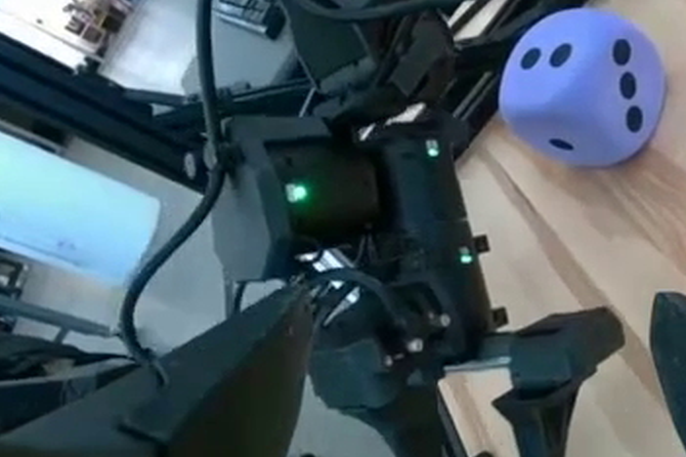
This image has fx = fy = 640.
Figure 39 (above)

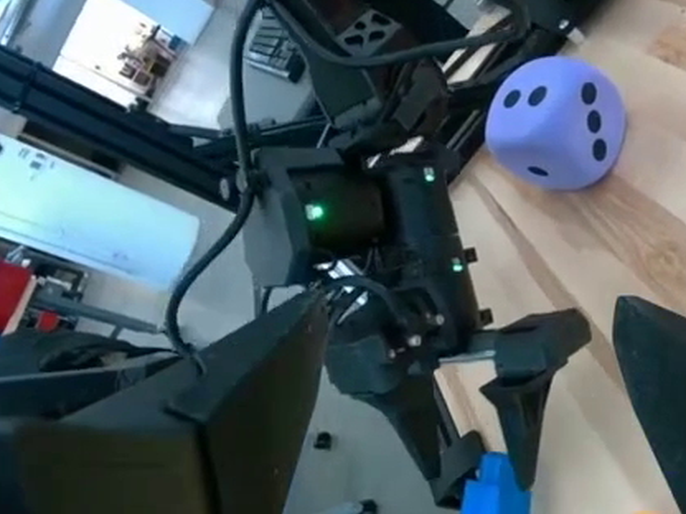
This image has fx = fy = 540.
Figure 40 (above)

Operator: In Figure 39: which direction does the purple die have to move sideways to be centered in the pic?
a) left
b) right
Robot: a
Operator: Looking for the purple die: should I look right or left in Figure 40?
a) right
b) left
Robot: a
